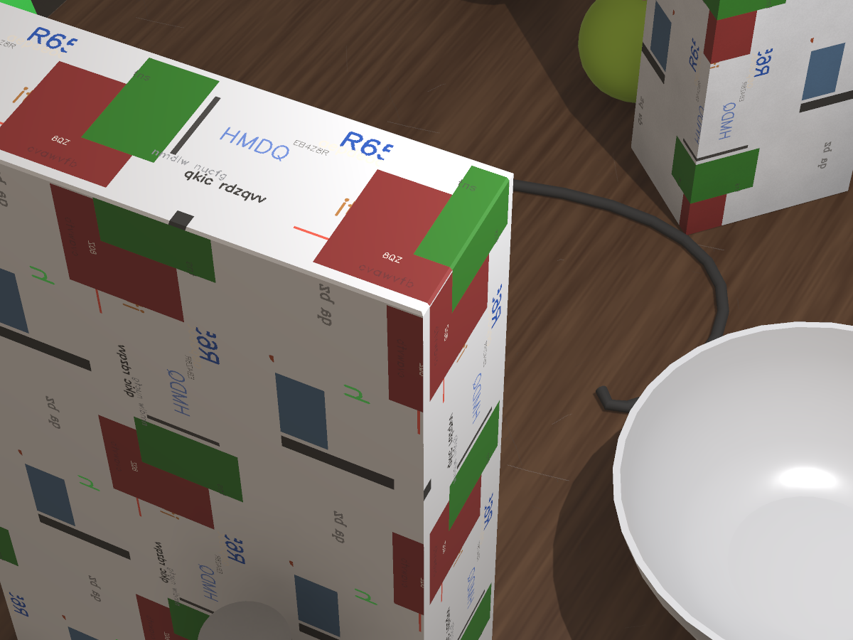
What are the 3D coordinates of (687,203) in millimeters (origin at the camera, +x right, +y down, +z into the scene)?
(125, -56, 930)

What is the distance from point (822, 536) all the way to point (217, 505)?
30.9 centimetres

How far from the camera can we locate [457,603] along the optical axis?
655mm

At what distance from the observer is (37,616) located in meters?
0.75

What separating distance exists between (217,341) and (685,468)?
323 millimetres

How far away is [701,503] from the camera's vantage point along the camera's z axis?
0.83m

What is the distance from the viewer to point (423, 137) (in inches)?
38.95

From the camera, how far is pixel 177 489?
0.63 m

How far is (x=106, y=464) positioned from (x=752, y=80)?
380mm

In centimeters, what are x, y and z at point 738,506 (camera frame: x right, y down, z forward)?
(13.4, 8.0, 83.3)

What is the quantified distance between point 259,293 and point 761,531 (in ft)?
1.19

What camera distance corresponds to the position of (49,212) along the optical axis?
55.1cm

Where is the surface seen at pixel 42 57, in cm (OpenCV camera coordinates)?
(-11.3, -7.7, 57.2)

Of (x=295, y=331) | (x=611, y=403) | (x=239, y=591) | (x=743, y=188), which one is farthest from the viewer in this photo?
(x=743, y=188)

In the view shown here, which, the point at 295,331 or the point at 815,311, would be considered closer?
the point at 295,331

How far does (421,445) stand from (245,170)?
9.2 cm

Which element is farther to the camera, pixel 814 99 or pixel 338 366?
pixel 814 99

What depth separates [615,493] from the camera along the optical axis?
2.533 ft

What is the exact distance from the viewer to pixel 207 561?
657mm

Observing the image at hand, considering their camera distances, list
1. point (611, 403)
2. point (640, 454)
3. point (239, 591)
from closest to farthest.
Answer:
1. point (239, 591)
2. point (640, 454)
3. point (611, 403)

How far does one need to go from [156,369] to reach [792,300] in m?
0.42

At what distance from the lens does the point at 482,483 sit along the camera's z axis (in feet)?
2.07
